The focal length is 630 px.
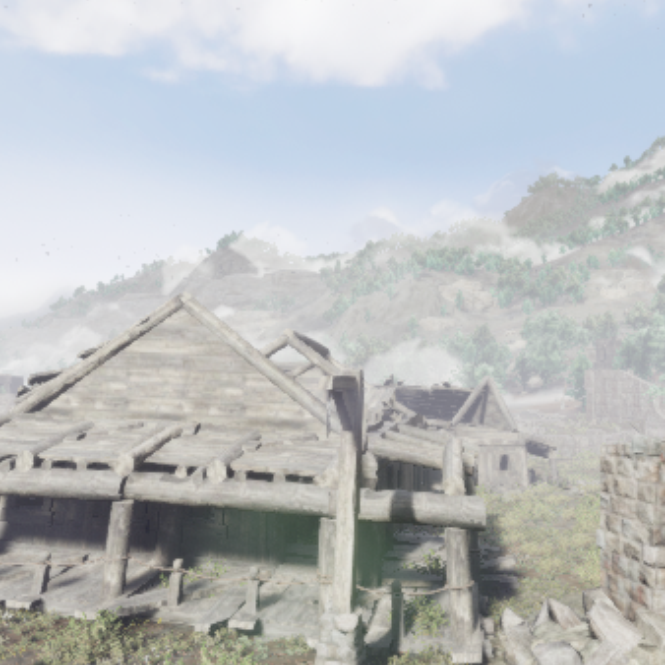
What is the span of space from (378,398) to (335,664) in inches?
510

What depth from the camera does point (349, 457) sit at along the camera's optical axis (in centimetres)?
978

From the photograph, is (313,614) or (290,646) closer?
(290,646)

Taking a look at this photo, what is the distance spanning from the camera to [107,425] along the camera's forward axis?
1548 cm

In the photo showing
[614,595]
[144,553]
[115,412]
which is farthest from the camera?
[115,412]

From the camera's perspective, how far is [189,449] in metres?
13.8

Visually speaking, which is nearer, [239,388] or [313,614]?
[313,614]

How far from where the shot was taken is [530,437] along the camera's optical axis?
1433 inches

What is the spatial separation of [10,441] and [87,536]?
9.18ft

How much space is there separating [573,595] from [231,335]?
9659 mm

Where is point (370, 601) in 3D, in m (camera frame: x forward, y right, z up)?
(12.98, 0.82, -5.42)

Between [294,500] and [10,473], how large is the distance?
6.01m

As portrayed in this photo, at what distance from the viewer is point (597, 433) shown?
58671 millimetres

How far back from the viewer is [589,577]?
553 inches

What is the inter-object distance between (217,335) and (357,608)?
7678 millimetres

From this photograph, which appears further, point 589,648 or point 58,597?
point 58,597

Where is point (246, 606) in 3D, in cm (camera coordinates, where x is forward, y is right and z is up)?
(1212, -155, -511)

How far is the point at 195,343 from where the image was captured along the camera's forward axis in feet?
51.0

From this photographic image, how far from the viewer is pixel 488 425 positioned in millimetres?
40228

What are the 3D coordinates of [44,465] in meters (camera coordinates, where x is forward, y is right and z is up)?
(13.46, -5.87, -2.72)

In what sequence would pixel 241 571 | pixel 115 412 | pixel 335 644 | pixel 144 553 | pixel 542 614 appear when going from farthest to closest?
1. pixel 115 412
2. pixel 144 553
3. pixel 241 571
4. pixel 542 614
5. pixel 335 644

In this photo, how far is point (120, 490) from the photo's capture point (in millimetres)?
12843

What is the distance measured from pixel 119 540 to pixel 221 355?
15.2 ft
